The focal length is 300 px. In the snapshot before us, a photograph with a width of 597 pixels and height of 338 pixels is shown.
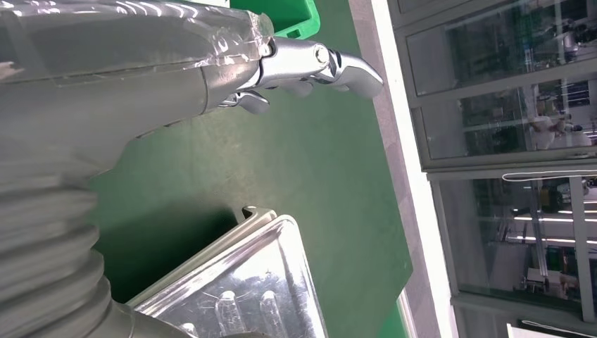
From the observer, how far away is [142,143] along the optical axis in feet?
1.04

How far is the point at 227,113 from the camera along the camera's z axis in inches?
15.66
